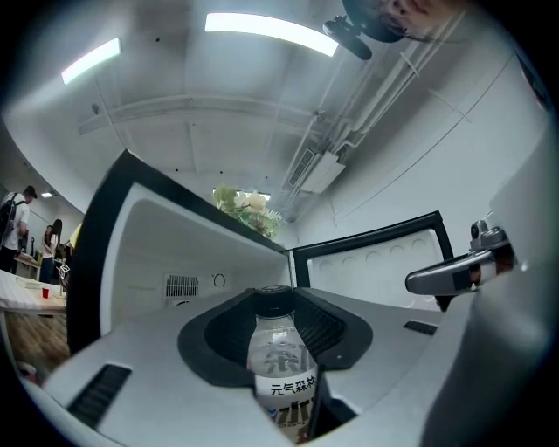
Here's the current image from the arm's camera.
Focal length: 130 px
[INFO] the surface at 379,166 distance to camera: 1.70m
[INFO] the surface at 223,136 distance to camera: 2.09m
[INFO] the surface at 178,302 distance to camera: 0.23m
[INFO] the surface at 355,242 distance to camera: 0.30m
